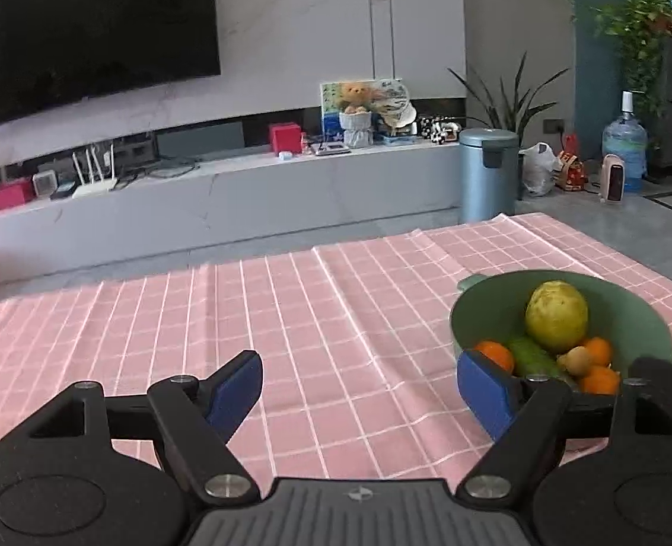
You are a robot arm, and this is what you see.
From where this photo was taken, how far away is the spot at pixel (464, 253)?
63.6 centimetres.

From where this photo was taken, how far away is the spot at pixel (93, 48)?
148.1 centimetres.

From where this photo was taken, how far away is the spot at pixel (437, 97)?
201.4 centimetres.

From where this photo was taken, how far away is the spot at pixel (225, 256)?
171.0 centimetres.

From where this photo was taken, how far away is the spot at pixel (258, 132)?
194.1 centimetres.

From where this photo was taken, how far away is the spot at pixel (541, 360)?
34.2 centimetres.

